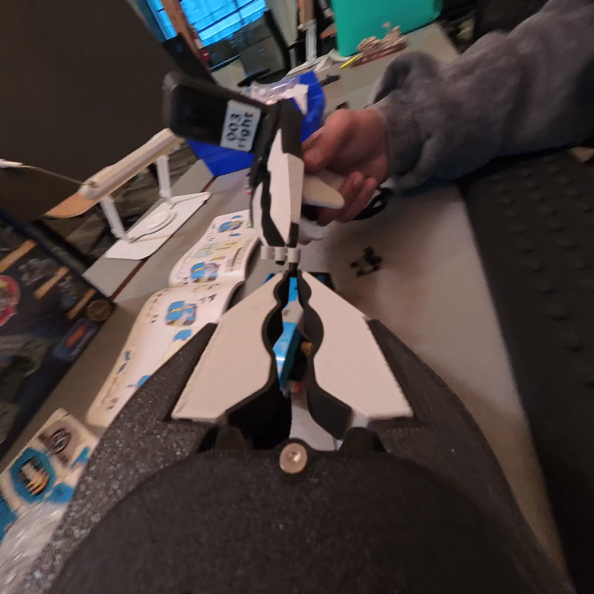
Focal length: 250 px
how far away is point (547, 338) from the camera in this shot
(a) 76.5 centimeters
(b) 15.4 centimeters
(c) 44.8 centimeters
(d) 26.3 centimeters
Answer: b
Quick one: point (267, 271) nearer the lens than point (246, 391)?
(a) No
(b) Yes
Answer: a
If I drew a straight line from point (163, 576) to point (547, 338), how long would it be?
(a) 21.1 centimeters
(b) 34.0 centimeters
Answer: a
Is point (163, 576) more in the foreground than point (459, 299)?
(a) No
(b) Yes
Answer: b
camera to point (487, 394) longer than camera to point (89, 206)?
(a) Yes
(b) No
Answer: b
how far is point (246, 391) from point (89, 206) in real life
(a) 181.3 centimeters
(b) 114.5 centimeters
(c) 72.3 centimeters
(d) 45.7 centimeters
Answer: d
